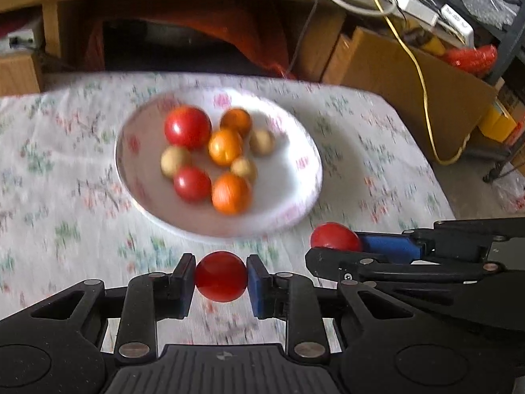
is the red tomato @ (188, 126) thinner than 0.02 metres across no
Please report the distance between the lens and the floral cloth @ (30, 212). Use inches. 8.6 inches
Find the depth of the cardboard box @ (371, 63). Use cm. 37.8 centimetres
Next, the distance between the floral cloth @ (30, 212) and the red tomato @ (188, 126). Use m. 0.160 metres
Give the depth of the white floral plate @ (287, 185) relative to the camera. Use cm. 27.2 centimetres
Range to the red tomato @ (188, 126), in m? 0.256 metres
